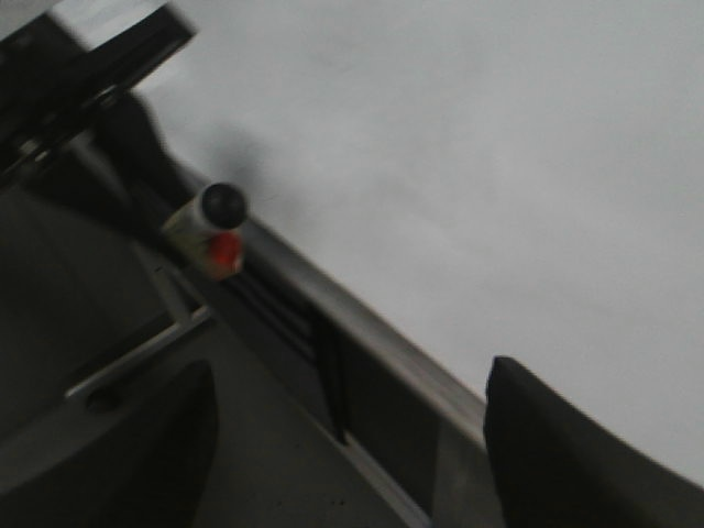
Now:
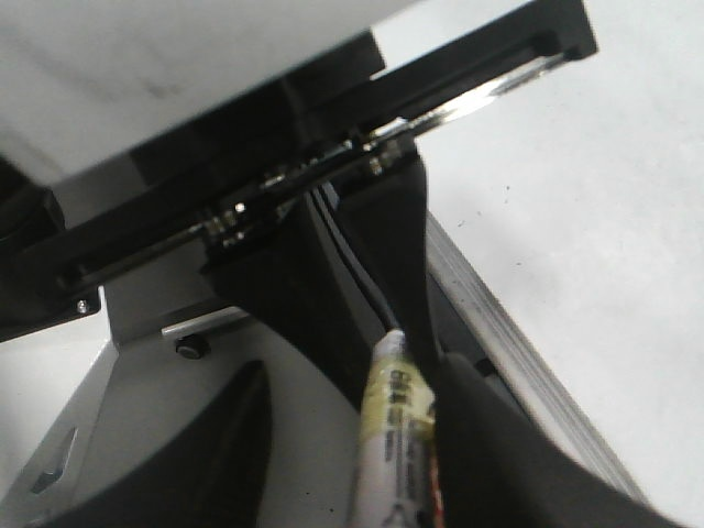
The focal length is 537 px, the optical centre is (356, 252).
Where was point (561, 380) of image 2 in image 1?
[318, 265]
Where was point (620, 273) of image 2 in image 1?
[333, 176]
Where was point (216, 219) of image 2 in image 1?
moved
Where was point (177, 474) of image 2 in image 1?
on the gripper
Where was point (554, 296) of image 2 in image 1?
[301, 208]
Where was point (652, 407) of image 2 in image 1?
[369, 258]
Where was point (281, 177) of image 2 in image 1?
moved
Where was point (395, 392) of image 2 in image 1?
moved
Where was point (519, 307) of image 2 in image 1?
[283, 226]
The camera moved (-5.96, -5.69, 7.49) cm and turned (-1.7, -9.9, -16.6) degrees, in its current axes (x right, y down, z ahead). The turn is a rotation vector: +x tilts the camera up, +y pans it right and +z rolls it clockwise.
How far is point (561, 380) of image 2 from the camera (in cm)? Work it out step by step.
Same point in image 1: (318, 265)
Lens distortion: small
Corrected for the turn = (318, 265) rotated by (1.7, 9.9, 16.6) degrees = (410, 251)
Parallax in x = 410 - 561 = -151 px
Pixels from centre = 410 - 356 = 54 px
Depth = (focal length * move right - pixels from centre * move ahead) / parallax = (537 * (-5.96) - 54 * 7.49) / (-151) = (-3200.52 - 404.46) / (-151) = -3604.98 / (-151) = 23.9 cm
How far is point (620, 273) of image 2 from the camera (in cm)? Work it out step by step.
Same point in image 1: (333, 176)
Lens distortion: small
Corrected for the turn = (333, 176) rotated by (1.7, 9.9, 16.6) degrees = (451, 169)
Parallax in x = 451 - 620 = -169 px
Pixels from centre = 451 - 356 = 95 px
Depth = (focal length * move right - pixels from centre * move ahead) / parallax = (537 * (-5.96) - 95 * 7.49) / (-169) = (-3200.52 - 711.55) / (-169) = -3912.07 / (-169) = 23.1 cm
